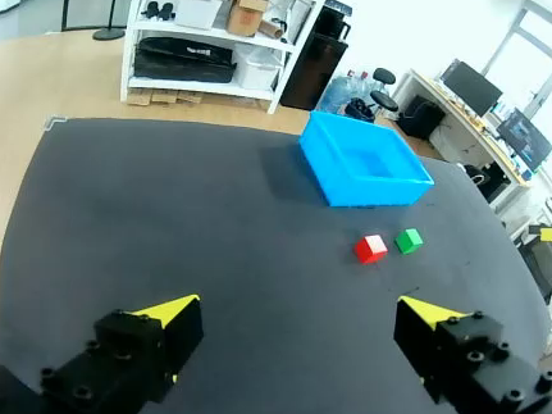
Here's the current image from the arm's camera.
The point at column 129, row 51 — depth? Approx. 1.30 m.
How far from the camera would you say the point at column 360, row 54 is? Approx. 2.14 m.
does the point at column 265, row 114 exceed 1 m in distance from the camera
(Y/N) Y.
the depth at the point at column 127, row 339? Approx. 0.06 m.
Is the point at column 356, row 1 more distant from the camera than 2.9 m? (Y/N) N.
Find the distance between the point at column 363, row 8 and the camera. Approx. 1.76 m.
